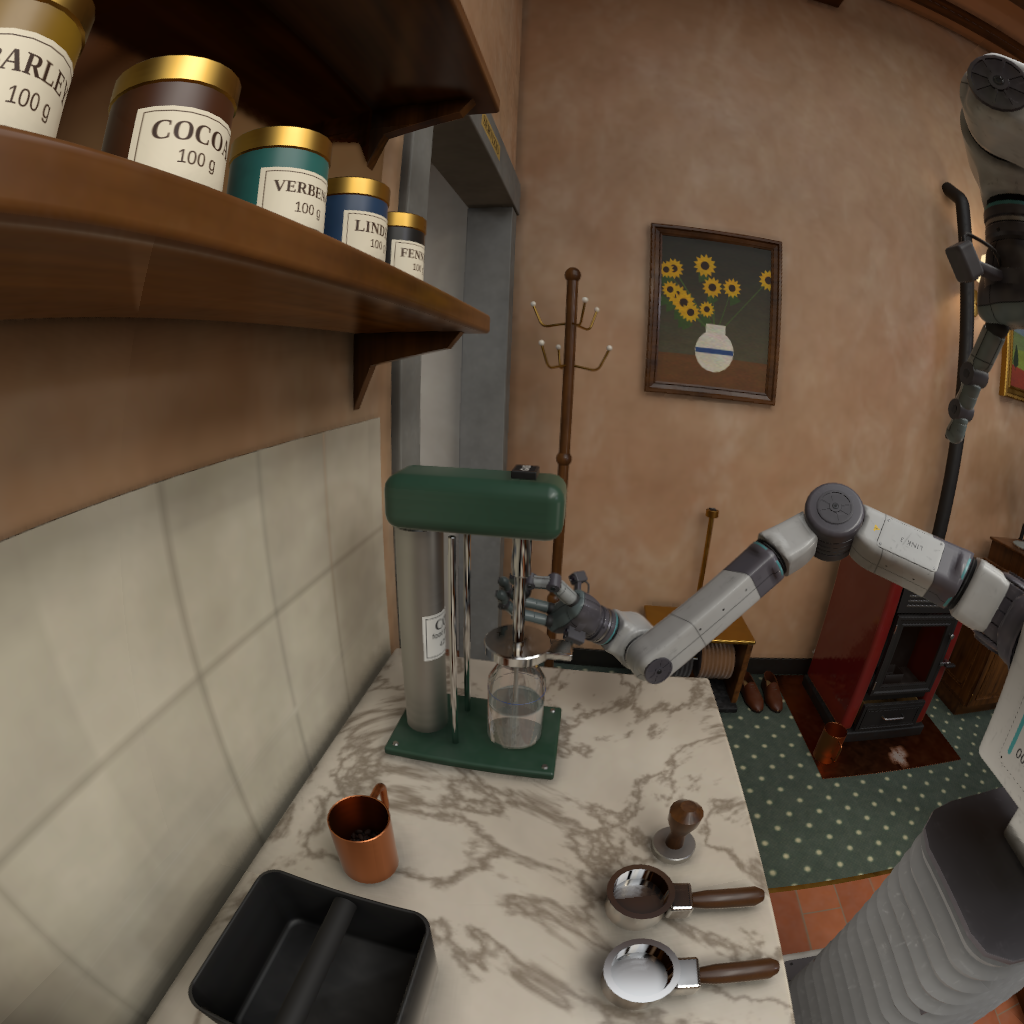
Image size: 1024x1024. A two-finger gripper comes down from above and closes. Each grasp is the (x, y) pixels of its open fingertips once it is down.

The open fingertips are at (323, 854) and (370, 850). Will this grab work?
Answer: No

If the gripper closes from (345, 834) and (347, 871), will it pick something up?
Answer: Yes

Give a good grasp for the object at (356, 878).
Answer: [[330, 858], [405, 841]]

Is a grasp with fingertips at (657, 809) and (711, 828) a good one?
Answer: Yes

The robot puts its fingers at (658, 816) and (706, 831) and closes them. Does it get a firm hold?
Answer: Yes

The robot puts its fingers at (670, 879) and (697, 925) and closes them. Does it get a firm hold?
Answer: Yes

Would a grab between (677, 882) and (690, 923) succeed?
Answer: Yes

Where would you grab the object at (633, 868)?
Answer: [[682, 878], [691, 929]]

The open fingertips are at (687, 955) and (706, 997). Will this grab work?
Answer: Yes

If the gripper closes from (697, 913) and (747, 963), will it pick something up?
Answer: No

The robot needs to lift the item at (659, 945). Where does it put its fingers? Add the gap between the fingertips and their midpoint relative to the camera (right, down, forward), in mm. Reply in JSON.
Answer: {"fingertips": [[677, 1010], [689, 950]], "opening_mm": 75, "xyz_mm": [170, 464, 319]}

